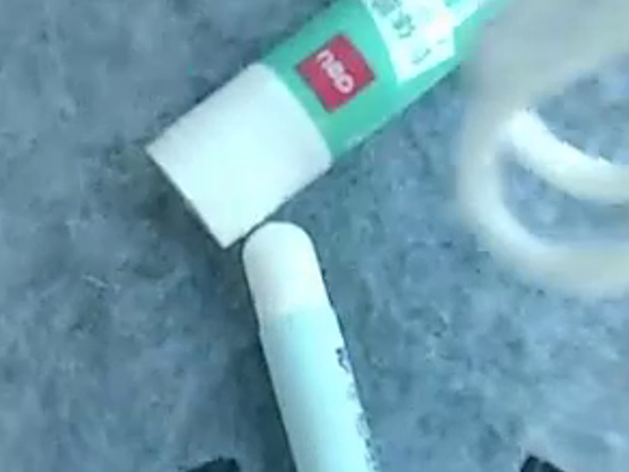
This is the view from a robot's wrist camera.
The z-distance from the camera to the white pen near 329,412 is 15 cm.
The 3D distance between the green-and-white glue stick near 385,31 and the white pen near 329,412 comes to 6 cm.
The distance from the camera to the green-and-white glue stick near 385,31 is 15 cm.
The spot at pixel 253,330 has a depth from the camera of 16 cm.
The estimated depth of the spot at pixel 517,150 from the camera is 16 cm.
